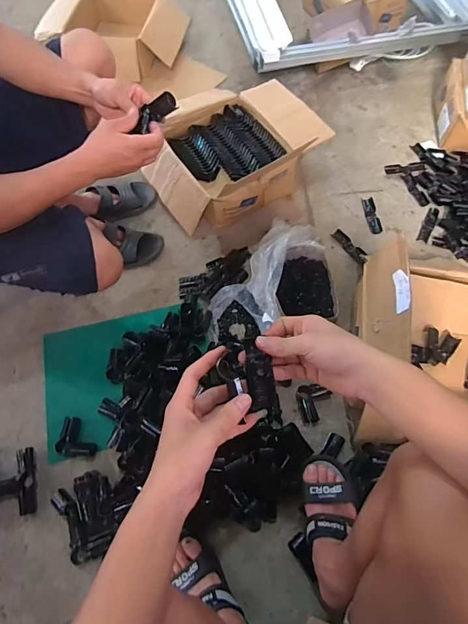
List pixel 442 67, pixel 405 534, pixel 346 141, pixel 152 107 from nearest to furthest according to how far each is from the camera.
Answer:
pixel 405 534 < pixel 152 107 < pixel 346 141 < pixel 442 67

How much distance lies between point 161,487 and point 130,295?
0.75 m

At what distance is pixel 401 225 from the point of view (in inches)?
44.35

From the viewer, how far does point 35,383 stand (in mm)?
936

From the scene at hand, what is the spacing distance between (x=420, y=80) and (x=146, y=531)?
5.428 feet

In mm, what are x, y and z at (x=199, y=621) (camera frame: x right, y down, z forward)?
(-36, 321, 407)

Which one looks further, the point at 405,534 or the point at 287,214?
the point at 287,214

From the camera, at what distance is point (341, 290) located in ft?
3.46

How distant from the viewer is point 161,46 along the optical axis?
1.37 m

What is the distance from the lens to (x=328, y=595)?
0.68m

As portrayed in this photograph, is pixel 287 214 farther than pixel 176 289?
Yes

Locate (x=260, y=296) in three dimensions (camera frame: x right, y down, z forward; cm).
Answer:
(6.4, -3.8, 94.5)

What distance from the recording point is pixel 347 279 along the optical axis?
3.476 feet

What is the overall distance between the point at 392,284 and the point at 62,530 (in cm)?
84.0

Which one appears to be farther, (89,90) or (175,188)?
(175,188)

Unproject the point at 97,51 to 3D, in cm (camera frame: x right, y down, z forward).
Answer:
(-30.1, -57.5, 86.4)

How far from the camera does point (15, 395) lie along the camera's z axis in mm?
914

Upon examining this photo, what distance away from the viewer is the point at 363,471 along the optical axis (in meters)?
0.79

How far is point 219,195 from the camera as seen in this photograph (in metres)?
1.01

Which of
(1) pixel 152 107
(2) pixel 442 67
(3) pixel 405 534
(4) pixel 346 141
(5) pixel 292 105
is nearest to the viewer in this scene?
(3) pixel 405 534

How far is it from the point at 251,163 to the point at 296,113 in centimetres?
20.4

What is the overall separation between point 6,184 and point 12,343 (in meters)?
0.49

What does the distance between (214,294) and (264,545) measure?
571mm
